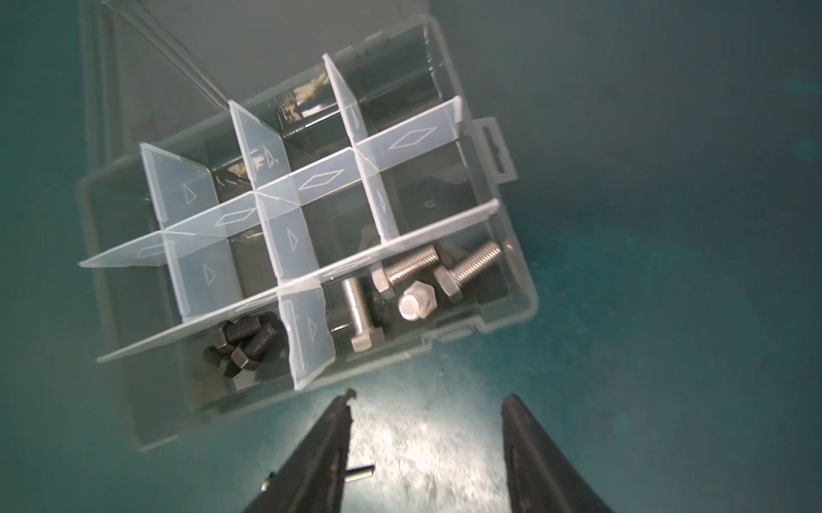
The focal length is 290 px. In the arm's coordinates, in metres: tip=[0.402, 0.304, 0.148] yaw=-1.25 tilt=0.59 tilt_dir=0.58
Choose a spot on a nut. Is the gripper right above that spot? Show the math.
Nut: pixel (418, 300)
Going straight down, the gripper lands at: (450, 335)
Offset right in the image ≈ -0.018 m
Offset up in the image ≈ 0.028 m
Image right, in the arm's axes = (cos(yaw), sin(yaw)) = (cos(-1.25), sin(-1.25)) = (0.315, -0.949)
Image up, in the arm's axes = (-sin(yaw), cos(yaw)) = (0.949, 0.315)
Move = offset right × image right + offset up × image up = -0.018 × (0.315, -0.949) + 0.028 × (0.949, 0.315) = (0.021, 0.026) m
New position = tip + move = (0.402, 0.304) + (0.021, 0.026) = (0.423, 0.330) m
Length of the move = √(0.021² + 0.026²) = 0.033 m
Lined up (within 0.02 m)? 0.033 ≥ 0.02, so no
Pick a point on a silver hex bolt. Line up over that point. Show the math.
Silver hex bolt: pixel (386, 276)
Going straight down, the gripper lands at: (450, 335)
Offset right in the image ≈ -0.045 m
Offset up in the image ≈ 0.042 m
Image right, in the arm's axes = (cos(yaw), sin(yaw)) = (cos(-1.25), sin(-1.25)) = (0.315, -0.949)
Image up, in the arm's axes = (-sin(yaw), cos(yaw)) = (0.949, 0.315)
Move = offset right × image right + offset up × image up = -0.045 × (0.315, -0.949) + 0.042 × (0.949, 0.315) = (0.026, 0.056) m
New position = tip + move = (0.402, 0.304) + (0.026, 0.056) = (0.428, 0.360) m
Length of the move = √(0.026² + 0.056²) = 0.062 m
Already lined up (within 0.02 m)? 0.062 ≥ 0.02, so no
